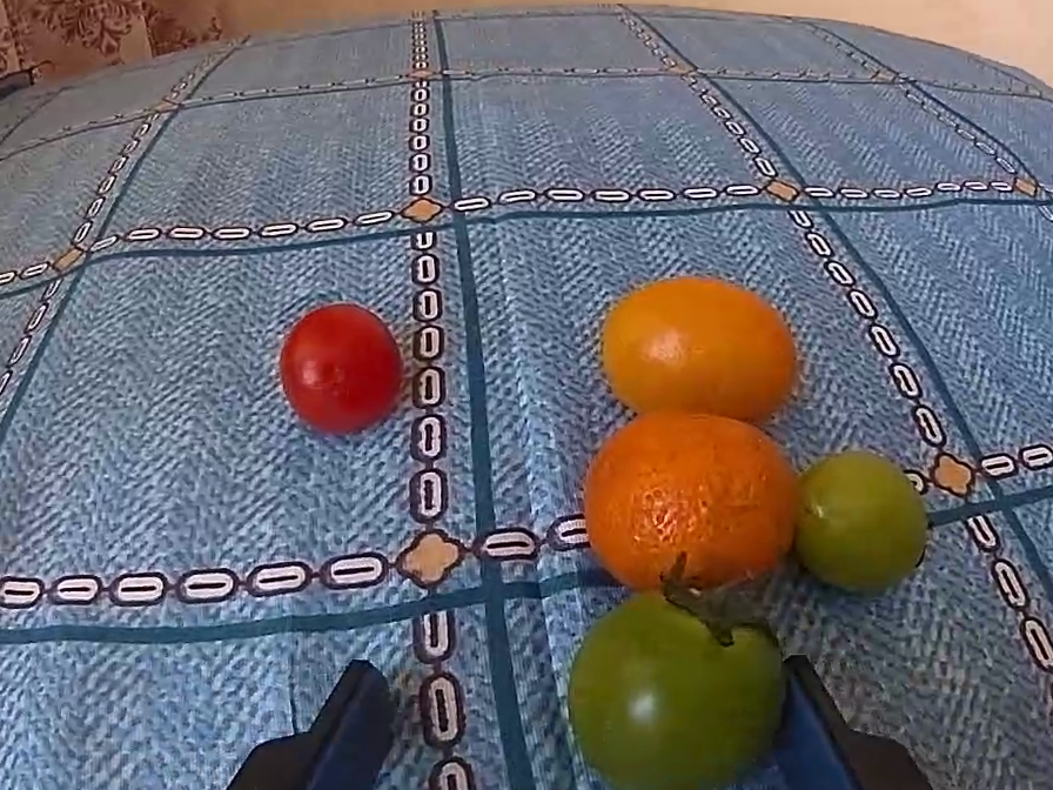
Q1. the red tomato @ x=340, y=363 how wide
(Unit: centimetres) Digits only.
A1. 2.7

Q2. Straight-line distance, the blue checked cloth @ x=7, y=543 to the red tomato @ x=340, y=363? (Unit: centimetres) Digits only.
A2. 9.2

Q3. How much distance separates the camera from the blue checked cloth? (Unit: centimetres) Digits only.
A3. 12.9

